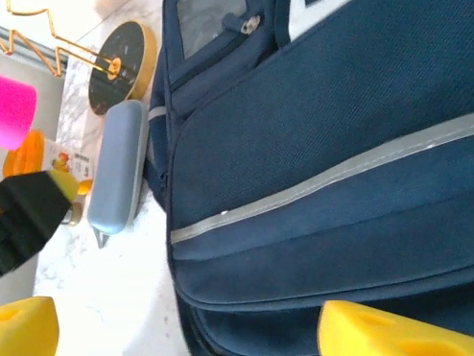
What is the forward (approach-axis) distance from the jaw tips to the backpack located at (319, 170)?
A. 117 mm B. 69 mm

A

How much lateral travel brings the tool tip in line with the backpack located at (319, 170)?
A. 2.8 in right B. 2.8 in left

A

